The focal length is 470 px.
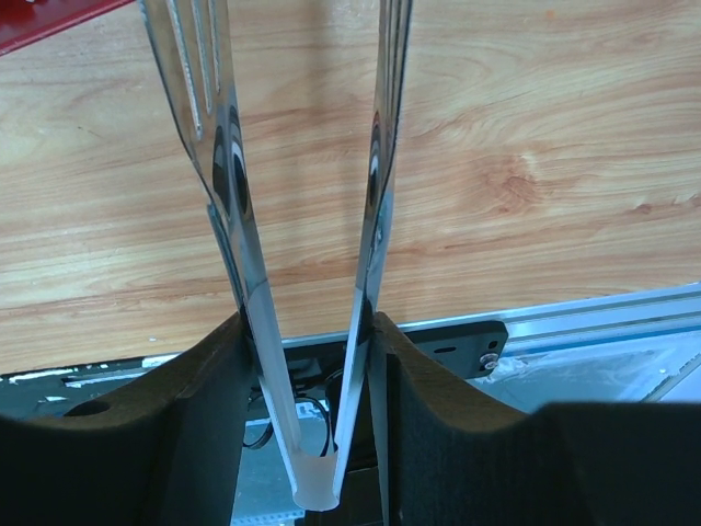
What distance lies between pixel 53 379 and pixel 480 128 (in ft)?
1.023

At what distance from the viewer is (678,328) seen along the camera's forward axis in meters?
0.387

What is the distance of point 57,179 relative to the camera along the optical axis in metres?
0.190

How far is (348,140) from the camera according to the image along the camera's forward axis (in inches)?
7.81

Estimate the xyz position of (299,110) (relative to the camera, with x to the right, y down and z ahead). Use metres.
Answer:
(-0.020, -0.060, 0.183)

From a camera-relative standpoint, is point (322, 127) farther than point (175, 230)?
No

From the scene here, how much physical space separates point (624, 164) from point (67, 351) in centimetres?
33.2

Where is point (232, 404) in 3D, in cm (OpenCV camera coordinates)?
(-2.7, 3.2, 10.6)

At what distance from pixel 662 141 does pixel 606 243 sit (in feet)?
0.239

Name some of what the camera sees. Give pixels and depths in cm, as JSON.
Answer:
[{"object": "metal rail", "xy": [583, 318], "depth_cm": 35.0}]

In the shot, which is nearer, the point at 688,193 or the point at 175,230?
the point at 175,230

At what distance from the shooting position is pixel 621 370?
1.423 feet

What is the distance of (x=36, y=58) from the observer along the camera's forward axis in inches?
6.00

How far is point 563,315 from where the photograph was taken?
34.2cm

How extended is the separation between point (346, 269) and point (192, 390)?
0.186 meters

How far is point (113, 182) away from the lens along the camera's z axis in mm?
195

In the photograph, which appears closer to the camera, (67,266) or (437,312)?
(67,266)

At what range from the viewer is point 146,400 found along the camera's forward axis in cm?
7.6
